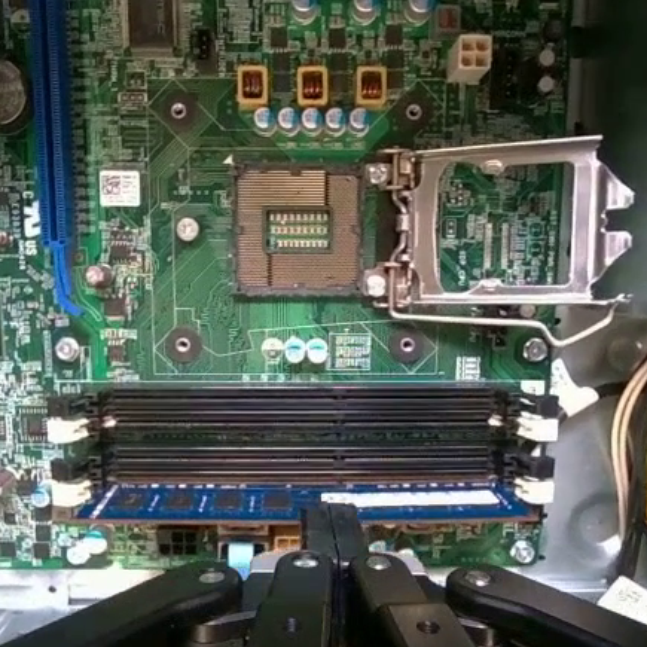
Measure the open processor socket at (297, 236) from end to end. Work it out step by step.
Physical size: about 4.1 cm
Endpoints: (297, 167), (297, 295)
Size in the image = 295 - 167 = 128 px
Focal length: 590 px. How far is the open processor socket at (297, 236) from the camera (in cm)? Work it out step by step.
Distance from the camera = focal length * physical size / size in the image = 590 * 4.1 / 128 = 18.9 cm
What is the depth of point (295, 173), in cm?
18.7
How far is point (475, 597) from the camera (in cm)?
10.4
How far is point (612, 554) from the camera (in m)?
0.22
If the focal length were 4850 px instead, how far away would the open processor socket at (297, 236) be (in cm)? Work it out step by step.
Distance from the camera = focal length * physical size / size in the image = 4850 * 4.1 / 128 = 155.4 cm
